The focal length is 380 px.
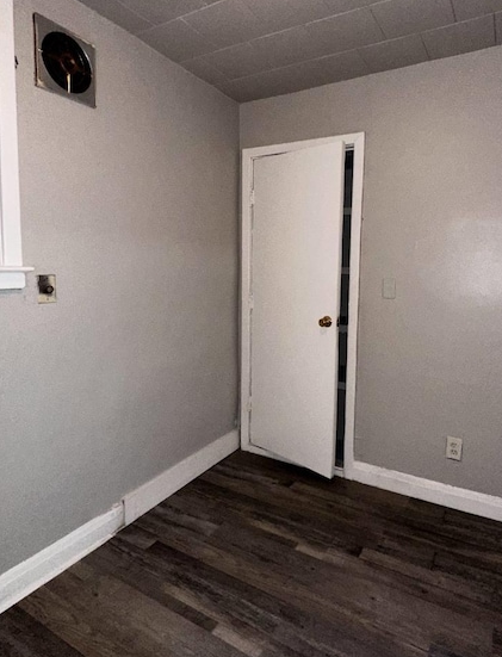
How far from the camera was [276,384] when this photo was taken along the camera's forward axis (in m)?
2.65

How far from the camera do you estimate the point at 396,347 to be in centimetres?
222

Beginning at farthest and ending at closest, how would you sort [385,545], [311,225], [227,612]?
1. [311,225]
2. [385,545]
3. [227,612]

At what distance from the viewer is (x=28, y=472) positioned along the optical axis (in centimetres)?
168

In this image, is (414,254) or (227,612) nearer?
(227,612)

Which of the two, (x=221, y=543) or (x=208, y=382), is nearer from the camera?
(x=221, y=543)

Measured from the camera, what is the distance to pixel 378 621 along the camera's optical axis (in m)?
1.52

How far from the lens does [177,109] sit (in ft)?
6.82

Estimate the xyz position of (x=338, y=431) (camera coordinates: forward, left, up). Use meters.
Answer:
(2.67, -0.61, -0.68)

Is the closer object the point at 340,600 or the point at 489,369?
the point at 340,600

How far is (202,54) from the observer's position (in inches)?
75.9

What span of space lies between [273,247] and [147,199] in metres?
0.88

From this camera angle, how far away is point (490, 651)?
1392 mm

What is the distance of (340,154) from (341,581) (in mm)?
2152

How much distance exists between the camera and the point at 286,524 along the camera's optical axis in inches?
82.2

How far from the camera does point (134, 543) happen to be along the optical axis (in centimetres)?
197

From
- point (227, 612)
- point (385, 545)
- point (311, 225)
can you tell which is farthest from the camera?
point (311, 225)

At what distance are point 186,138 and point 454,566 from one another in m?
2.57

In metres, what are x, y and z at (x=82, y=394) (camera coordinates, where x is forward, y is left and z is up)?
(1.83, 0.76, -0.28)

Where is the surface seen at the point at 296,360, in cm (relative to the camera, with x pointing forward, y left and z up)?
(251, -31, -19)

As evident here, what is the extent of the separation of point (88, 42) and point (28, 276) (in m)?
1.08

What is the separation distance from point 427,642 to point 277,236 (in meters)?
2.06

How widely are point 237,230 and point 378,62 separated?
1332mm
